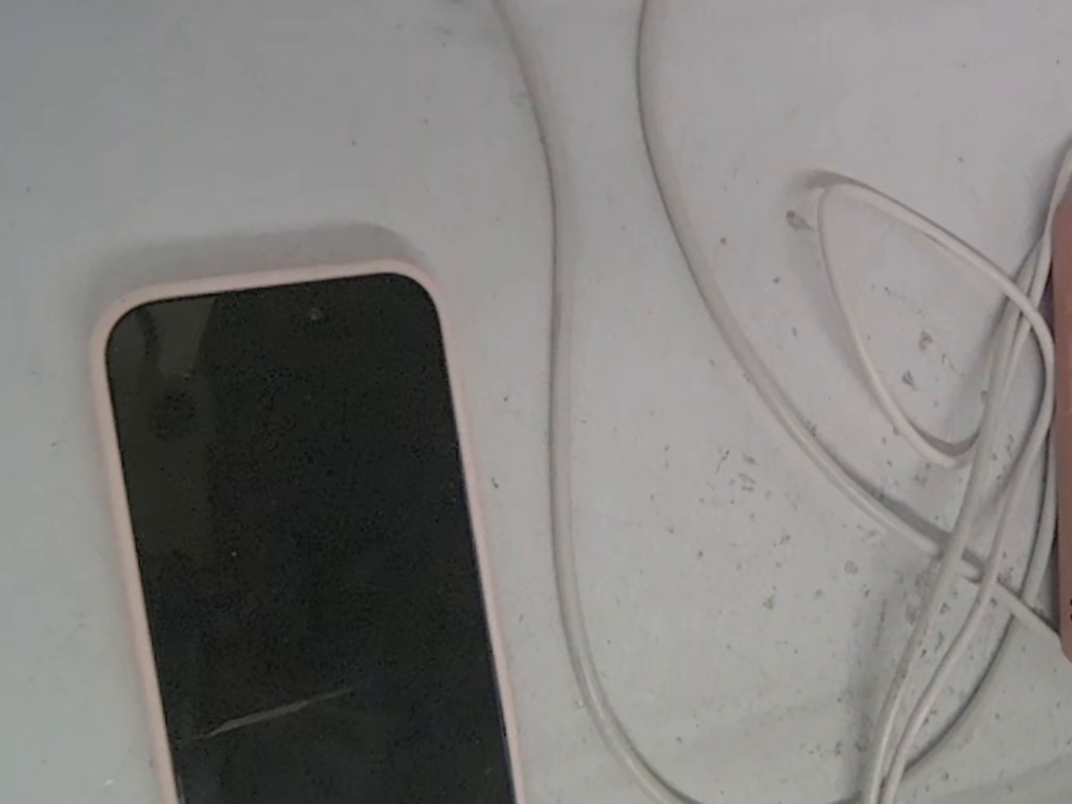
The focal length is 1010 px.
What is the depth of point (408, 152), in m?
0.24
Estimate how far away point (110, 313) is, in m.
0.21
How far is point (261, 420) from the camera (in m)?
0.22
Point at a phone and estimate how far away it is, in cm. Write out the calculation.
Position in the image: (295, 500)
Edge pixels: (142, 666), (492, 611)
Apparent span = √((492 - 142)² + (666 - 611)²) = 354 px
Physical span ≈ 7.6 cm
Distance = focal length × physical span / apparent span = 1010 × 7.6 / 354 = 21.7 cm
